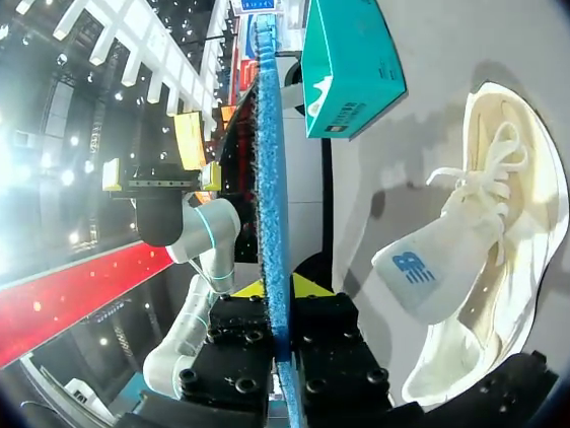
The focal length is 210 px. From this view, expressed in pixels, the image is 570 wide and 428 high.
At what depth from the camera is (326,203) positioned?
2618 mm

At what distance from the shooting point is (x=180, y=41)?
200.57 inches

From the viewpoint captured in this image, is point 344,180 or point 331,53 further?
point 344,180

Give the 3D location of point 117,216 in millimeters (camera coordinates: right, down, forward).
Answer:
(-4233, 160, 4234)

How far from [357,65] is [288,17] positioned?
7166 millimetres

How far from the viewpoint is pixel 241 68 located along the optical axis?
563.6 cm

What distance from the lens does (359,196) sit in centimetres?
60.0

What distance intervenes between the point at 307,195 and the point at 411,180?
2249 mm

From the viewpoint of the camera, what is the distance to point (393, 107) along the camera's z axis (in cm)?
34.6

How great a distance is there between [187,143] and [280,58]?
4391 millimetres

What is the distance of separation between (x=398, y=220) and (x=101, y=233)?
5.824 meters

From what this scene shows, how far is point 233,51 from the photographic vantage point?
5636 mm

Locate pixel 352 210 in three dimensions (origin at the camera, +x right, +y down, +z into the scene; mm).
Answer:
(216, -10, 667)

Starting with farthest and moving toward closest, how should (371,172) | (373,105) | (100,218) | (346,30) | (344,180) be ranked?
(100,218) > (344,180) > (371,172) > (373,105) > (346,30)

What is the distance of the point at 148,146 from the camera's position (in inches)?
198.17

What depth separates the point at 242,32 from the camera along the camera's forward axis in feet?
17.042

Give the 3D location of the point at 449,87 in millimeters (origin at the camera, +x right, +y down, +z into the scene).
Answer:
(217, -158, 181)

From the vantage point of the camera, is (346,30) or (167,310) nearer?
(346,30)

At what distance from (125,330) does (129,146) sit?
5025 mm

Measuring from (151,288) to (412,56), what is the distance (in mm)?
6830

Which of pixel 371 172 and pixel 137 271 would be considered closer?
pixel 371 172

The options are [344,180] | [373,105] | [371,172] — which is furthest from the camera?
[344,180]

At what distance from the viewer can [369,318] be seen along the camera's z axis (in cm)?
49.3
